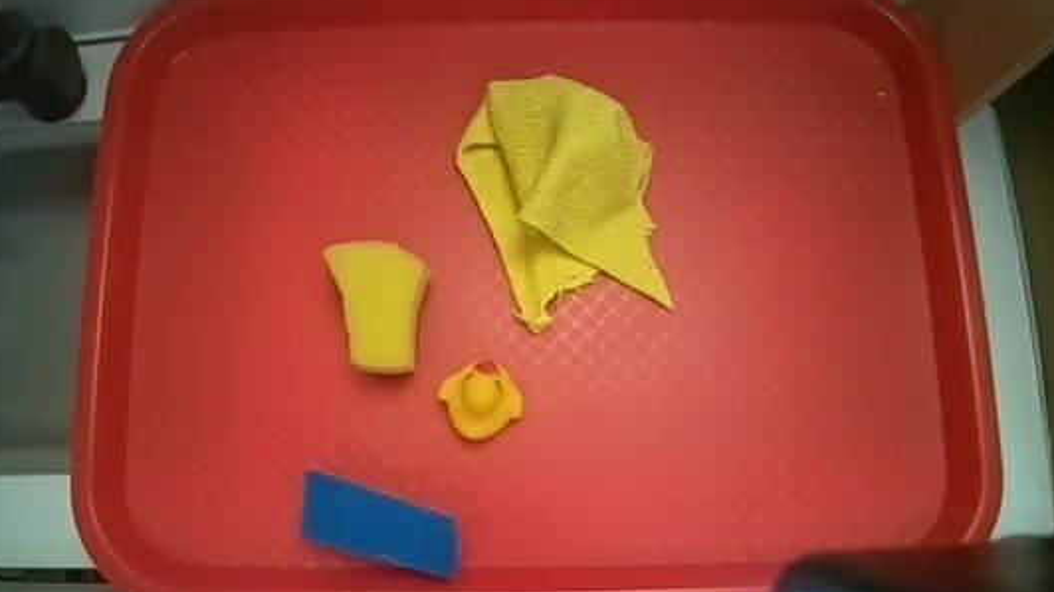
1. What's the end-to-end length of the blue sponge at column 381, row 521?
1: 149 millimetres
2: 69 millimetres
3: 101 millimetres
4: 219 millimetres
2
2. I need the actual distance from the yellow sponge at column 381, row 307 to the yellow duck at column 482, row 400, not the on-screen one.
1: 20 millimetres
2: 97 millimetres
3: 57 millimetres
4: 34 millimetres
3
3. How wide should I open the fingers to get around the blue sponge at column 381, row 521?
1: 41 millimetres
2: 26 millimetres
2
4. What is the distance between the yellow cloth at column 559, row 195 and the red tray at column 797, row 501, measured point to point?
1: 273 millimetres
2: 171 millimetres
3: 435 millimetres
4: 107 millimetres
2
